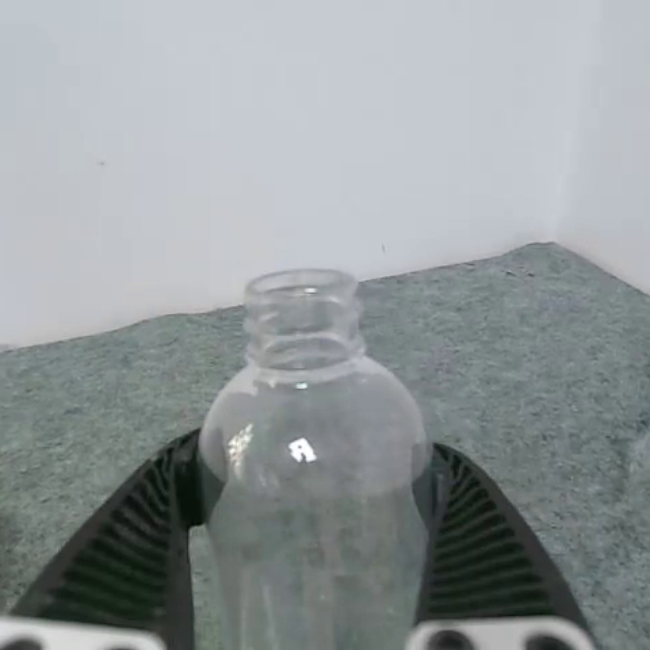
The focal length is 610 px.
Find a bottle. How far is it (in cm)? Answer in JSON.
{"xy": [313, 447], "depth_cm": 11.0}
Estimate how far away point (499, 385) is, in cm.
43.3
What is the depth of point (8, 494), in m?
0.343
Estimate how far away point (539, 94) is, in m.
0.578
